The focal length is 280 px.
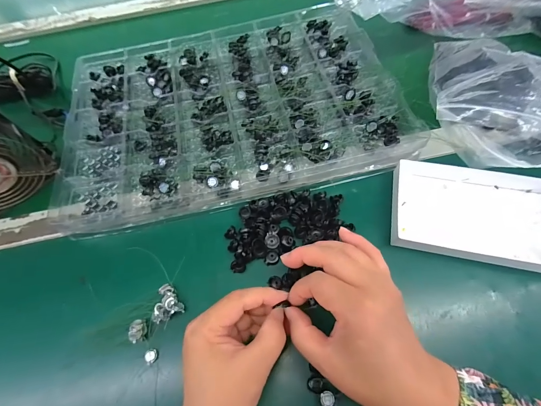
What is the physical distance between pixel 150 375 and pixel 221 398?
126mm

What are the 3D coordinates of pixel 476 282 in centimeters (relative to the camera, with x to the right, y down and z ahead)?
(21.1, 8.2, 28.0)

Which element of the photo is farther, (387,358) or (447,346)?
(447,346)

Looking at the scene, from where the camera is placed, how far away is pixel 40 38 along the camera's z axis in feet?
1.783

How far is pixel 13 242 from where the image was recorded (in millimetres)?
334

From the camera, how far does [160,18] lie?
0.550m

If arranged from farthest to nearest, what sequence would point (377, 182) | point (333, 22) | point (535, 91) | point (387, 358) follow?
point (333, 22)
point (377, 182)
point (535, 91)
point (387, 358)

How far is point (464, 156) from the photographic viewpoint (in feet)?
1.049

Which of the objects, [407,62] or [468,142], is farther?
[407,62]

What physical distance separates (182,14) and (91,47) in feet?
0.611

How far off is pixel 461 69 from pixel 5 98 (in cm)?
69.1

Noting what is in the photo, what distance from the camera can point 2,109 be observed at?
1.574 feet

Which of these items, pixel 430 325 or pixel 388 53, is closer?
pixel 430 325

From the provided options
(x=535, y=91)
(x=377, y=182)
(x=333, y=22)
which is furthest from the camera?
(x=333, y=22)

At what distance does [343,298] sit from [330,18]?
45.2cm

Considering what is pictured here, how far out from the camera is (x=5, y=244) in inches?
13.13

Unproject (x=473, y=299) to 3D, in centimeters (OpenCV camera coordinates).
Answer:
(20.4, 9.7, 27.4)

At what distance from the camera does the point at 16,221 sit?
35.3cm

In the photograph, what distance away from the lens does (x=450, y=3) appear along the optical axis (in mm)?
464

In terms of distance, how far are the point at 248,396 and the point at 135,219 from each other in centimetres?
24.2

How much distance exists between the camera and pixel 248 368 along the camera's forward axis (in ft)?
0.616

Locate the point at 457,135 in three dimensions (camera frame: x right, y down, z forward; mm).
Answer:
(194, -70, 286)

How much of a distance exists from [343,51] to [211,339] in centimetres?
42.6
